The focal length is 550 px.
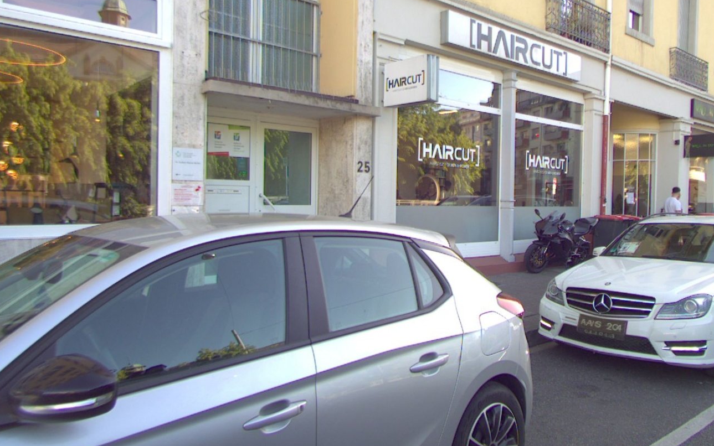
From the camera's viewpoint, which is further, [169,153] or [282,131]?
[282,131]

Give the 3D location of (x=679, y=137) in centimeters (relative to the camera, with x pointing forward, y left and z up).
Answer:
(1463, -885, 226)

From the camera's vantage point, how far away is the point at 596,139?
1175cm

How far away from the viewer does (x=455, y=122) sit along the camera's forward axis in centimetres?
1595

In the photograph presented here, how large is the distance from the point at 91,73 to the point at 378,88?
188 inches

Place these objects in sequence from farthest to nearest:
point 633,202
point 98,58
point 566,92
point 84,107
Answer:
point 633,202 > point 566,92 > point 84,107 > point 98,58

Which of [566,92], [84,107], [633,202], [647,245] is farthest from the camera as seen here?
[633,202]

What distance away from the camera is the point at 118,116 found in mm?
7952

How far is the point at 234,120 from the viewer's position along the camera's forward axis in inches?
295

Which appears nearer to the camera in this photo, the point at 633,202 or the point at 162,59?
the point at 162,59

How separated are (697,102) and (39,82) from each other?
1672 cm

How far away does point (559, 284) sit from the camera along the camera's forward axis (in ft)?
18.6

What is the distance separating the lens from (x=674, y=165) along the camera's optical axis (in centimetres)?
1481

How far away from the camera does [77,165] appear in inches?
391

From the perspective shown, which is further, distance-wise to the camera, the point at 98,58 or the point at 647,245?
the point at 98,58

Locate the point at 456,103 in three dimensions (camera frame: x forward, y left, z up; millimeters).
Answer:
(9196, -1695, 1961)

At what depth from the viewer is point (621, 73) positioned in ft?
40.2

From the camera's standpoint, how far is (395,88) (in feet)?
25.4

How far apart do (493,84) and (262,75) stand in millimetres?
4485

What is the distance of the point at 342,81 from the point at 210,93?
2054 millimetres

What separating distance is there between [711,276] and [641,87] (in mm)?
9562

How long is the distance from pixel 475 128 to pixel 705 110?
9.30m

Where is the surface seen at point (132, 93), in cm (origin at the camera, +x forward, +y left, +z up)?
(740, 297, 166)
